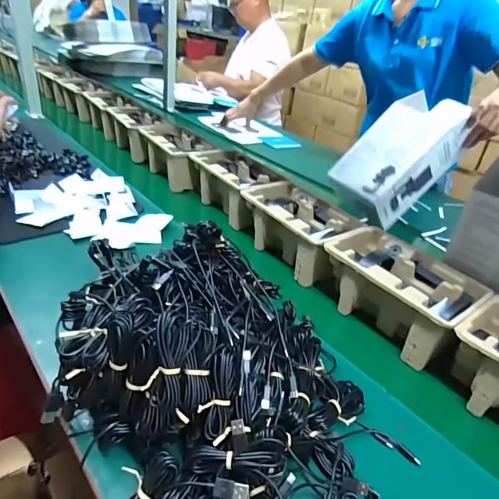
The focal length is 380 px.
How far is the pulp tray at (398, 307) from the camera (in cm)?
61.6
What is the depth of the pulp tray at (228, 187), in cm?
90.1
